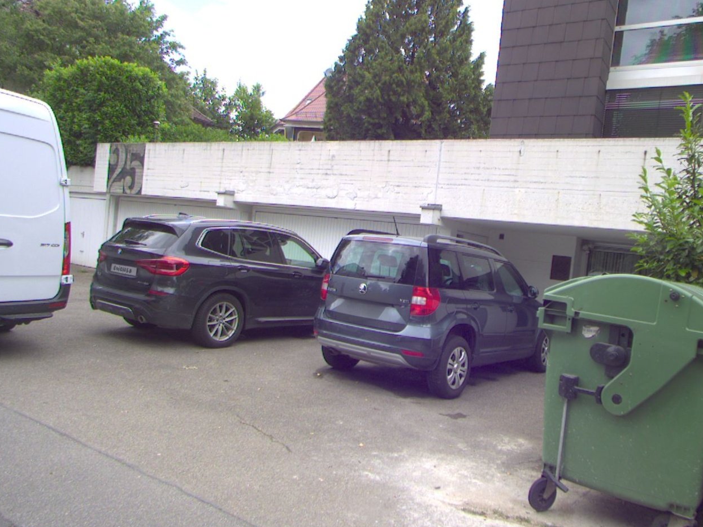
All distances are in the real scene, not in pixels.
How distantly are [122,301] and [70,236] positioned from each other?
1.04m

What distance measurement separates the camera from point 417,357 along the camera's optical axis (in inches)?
219

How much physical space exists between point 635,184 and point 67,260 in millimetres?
7469

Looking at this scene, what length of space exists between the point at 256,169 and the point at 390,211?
12.2 feet

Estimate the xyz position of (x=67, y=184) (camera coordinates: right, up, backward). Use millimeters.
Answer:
(-3033, 810, -6423)

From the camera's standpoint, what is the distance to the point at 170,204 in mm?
15442

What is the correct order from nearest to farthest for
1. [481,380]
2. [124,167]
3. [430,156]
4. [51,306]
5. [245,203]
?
[51,306]
[481,380]
[430,156]
[245,203]
[124,167]

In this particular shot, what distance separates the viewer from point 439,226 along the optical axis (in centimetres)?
979

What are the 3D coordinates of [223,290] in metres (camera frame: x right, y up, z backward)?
(-1.64, -0.33, -7.46)

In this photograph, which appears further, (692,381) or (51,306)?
(51,306)

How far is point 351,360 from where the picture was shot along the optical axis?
271 inches

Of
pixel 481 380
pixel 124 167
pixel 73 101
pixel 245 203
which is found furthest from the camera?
pixel 73 101

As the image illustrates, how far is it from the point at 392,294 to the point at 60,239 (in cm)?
362

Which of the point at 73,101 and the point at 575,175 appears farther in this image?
the point at 73,101

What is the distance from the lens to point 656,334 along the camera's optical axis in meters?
2.76

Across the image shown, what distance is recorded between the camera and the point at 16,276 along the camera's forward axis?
19.8 ft

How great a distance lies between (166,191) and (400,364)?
10.6 meters

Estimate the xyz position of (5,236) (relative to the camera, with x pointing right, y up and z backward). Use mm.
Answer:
(-3390, 242, -5939)

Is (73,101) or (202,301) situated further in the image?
(73,101)

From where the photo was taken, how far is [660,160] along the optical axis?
14.7 feet

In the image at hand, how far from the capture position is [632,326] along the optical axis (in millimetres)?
2843

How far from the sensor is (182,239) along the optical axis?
23.6ft

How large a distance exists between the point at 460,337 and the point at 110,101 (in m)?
14.0
